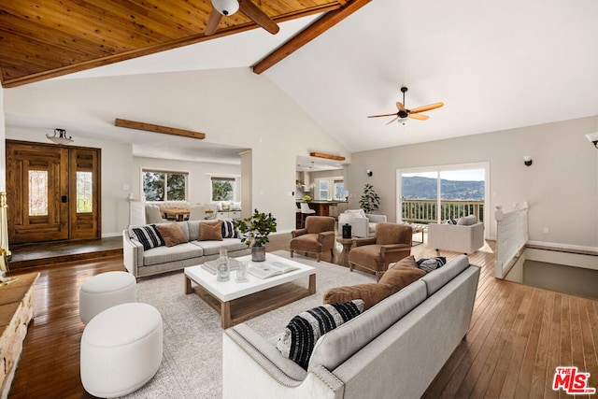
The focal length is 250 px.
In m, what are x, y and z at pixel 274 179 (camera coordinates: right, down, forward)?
(-0.69, -0.54, 7.02)

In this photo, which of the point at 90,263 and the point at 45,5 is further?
the point at 90,263

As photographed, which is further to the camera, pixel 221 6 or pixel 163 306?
pixel 163 306

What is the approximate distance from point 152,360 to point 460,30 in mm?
5718

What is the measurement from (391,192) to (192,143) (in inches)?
243

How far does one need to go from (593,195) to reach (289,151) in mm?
6785

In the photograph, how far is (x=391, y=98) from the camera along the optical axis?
19.4ft

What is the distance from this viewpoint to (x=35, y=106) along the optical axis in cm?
387

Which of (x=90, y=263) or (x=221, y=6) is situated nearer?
(x=221, y=6)

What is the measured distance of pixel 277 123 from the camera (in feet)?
23.1

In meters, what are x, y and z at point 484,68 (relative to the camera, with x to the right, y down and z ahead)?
(3.38, -2.38, 4.62)

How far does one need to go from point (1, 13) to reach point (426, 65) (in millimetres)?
5771

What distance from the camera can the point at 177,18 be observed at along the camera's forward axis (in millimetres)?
2887

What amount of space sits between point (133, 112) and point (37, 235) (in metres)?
3.25

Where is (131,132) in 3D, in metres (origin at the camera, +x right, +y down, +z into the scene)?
(-3.29, -1.32, 4.97)

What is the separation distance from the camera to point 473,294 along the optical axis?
82.2 inches

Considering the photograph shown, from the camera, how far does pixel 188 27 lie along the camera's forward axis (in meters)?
3.10

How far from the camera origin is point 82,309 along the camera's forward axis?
2.35 metres

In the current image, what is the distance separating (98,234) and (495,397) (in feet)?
23.6

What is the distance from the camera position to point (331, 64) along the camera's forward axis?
18.4ft

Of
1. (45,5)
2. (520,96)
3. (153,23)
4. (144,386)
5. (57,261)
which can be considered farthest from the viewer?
(520,96)

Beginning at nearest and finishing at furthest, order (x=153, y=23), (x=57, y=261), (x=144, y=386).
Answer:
(x=144, y=386) → (x=153, y=23) → (x=57, y=261)

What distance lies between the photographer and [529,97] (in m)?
5.09
